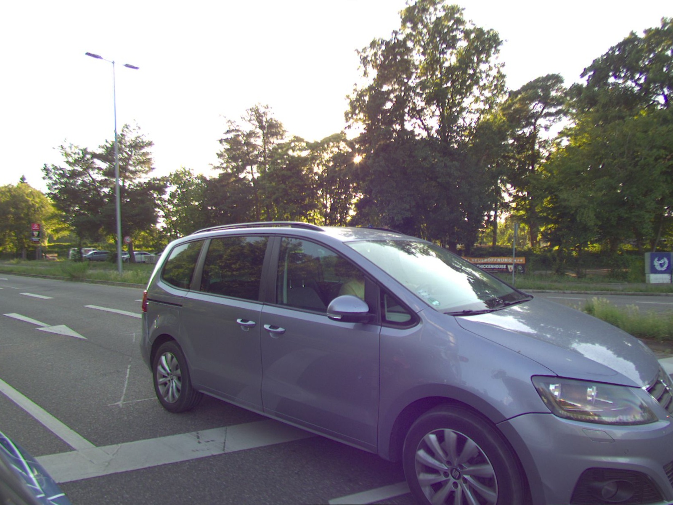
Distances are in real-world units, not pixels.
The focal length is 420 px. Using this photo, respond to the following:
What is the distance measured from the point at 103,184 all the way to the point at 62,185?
364 cm

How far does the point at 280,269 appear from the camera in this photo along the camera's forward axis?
12.5ft

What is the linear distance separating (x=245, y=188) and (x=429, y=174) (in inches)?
1324

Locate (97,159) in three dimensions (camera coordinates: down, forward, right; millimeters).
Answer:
(-9502, 45147, -24973)

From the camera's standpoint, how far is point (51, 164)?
137 ft

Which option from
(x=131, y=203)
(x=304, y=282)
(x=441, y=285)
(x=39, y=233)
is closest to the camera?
(x=441, y=285)

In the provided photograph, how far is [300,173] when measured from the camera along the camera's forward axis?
53142 mm

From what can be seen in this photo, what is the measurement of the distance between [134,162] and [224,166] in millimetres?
16457

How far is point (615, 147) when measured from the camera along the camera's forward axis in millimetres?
22323

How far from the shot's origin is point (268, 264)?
3.66 metres

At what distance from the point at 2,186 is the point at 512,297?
93.1m

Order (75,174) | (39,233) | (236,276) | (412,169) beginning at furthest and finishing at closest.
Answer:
(39,233), (75,174), (412,169), (236,276)

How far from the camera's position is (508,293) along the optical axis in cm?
339

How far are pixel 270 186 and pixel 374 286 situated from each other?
4968cm

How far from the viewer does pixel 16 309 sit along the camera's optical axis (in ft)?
38.5

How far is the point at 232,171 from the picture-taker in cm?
5480

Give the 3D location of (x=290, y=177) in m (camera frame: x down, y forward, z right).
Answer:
(-8.85, 51.14, -5.50)

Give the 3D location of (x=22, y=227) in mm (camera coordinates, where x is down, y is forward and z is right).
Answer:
(-4176, 72789, -52531)

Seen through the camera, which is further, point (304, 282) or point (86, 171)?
point (86, 171)

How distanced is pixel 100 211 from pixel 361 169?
37.8 meters

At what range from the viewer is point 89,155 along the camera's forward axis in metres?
45.2

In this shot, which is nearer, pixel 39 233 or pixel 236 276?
pixel 236 276

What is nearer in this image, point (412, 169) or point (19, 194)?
point (412, 169)
